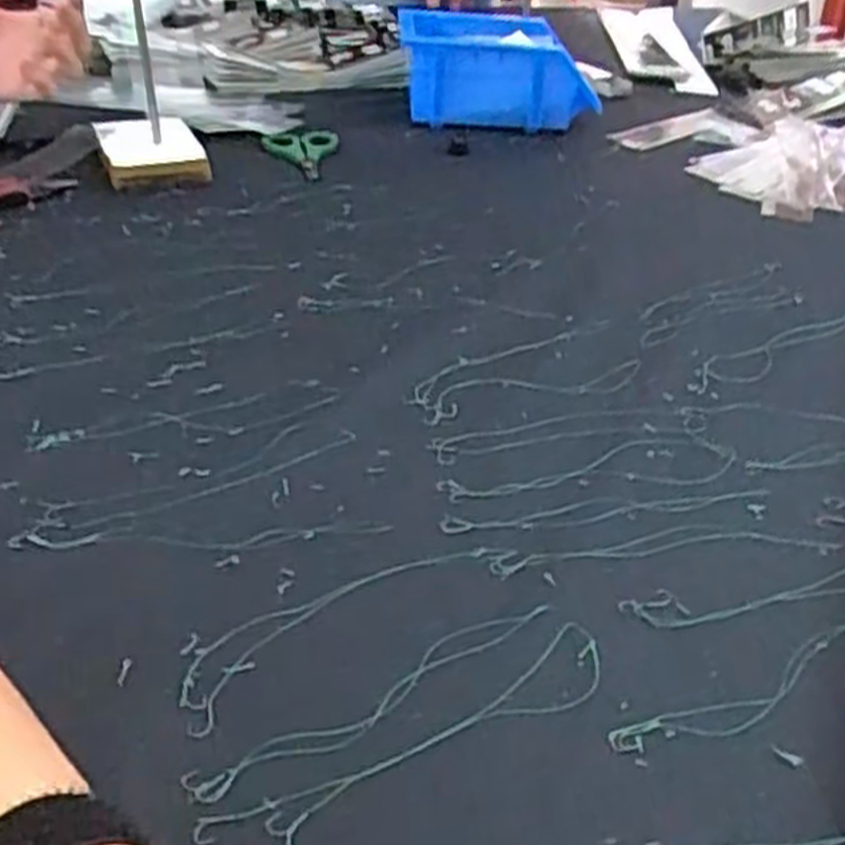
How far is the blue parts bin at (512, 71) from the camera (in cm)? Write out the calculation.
Edges: (408, 89), (600, 98)
True size: about 18.1 cm
Size in pixels = sqrt((600 - 408)^2 + (98 - 89)^2) = 192 px
Focal length: about 990 px
Distance from the camera = focal length * true size / size in pixels = 990 * 18.1 / 192 = 93.3 cm
